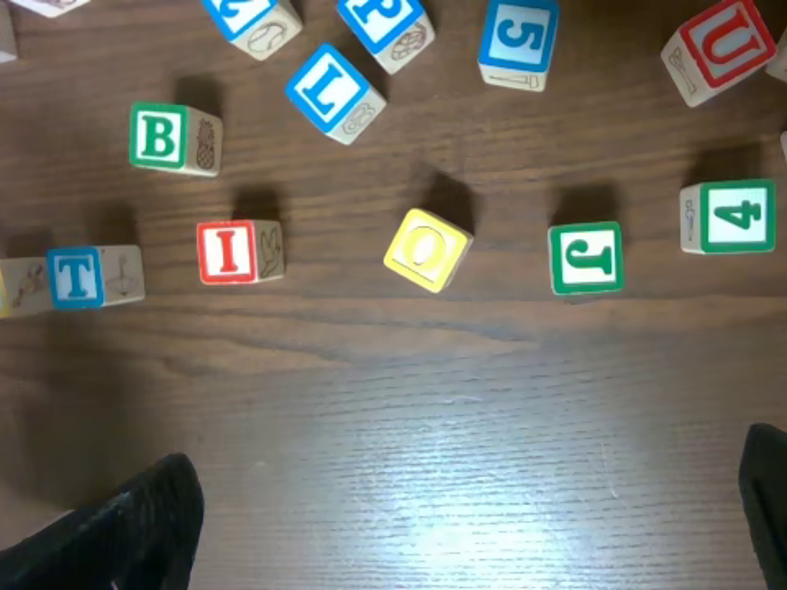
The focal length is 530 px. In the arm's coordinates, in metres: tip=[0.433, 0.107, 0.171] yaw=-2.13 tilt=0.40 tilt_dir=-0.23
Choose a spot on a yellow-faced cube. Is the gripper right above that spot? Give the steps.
Yellow-faced cube: pixel (432, 243)
Going straight down, the gripper lands at: (503, 343)
Gap right in the image ~ -0.031 m
Gap up in the image ~ 0.049 m
Image right, in the arm's axes = (cos(yaw), sin(yaw)) = (cos(-2.13), sin(-2.13)) = (-0.531, -0.848)
Image up, in the arm's axes = (-sin(yaw), cos(yaw)) = (0.848, -0.531)
Move = gap right * image right + gap up * image up = -0.031 * (-0.531, -0.848) + 0.049 * (0.848, -0.531) = (0.058, 0.000) m
Target = tip + move = (0.433, 0.107) + (0.058, 0.000) = (0.491, 0.107) m
Length of the move = sqrt(0.058**2 + 0.000**2) = 0.058 m
Lined up (within 0.02 m)? 0.058 >= 0.02, so no
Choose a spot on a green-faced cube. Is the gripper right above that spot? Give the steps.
Green-faced cube: pixel (727, 207)
Going straight down, the gripper lands at: (503, 343)
Gap right in the image ~ 0.094 m
Gap up in the image ~ 0.065 m
Image right, in the arm's axes = (cos(yaw), sin(yaw)) = (cos(-2.13), sin(-2.13)) = (-0.531, -0.848)
Image up, in the arm's axes = (-sin(yaw), cos(yaw)) = (0.848, -0.531)
Move = gap right * image right + gap up * image up = 0.094 * (-0.531, -0.848) + 0.065 * (0.848, -0.531) = (0.005, -0.114) m
Target = tip + move = (0.433, 0.107) + (0.005, -0.114) = (0.438, -0.007) m
Length of the move = sqrt(0.005**2 + (-0.114)**2) = 0.114 m
Lined up (within 0.02 m)? 0.114 >= 0.02, so no
